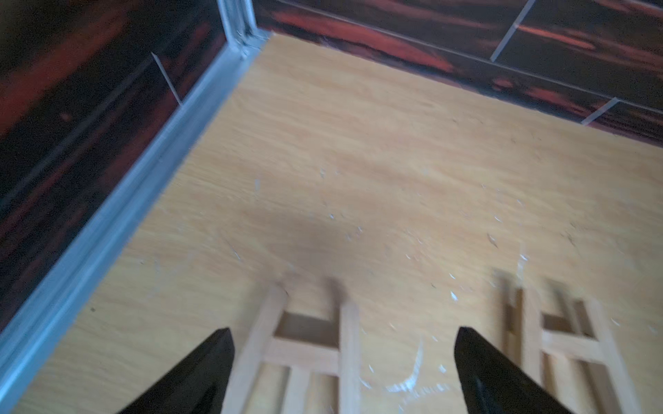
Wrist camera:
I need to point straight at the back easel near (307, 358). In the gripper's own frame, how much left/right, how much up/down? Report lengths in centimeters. The gripper should go 3 centimeters to the left and 11 centimeters down.
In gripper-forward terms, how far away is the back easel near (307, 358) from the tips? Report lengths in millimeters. 61 millimeters or so.
